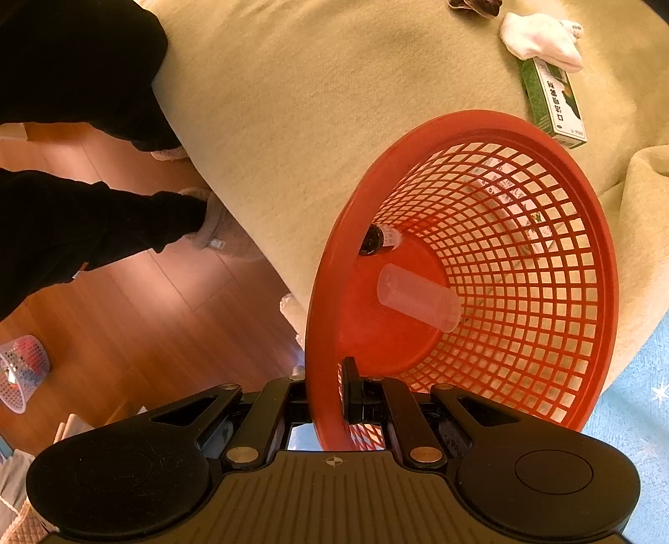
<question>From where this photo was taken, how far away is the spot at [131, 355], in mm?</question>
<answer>Looks like 1035 millimetres.</answer>
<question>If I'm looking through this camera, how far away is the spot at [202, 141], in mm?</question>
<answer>Approximately 280 millimetres.</answer>
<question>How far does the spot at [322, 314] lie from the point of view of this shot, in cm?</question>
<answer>Estimated at 10.1 centimetres.</answer>
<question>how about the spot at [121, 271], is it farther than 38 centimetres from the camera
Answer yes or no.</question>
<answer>Yes</answer>
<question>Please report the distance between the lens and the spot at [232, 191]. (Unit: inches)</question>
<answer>Estimated at 11.8 inches.</answer>
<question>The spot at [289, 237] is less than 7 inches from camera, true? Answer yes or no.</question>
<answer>No</answer>
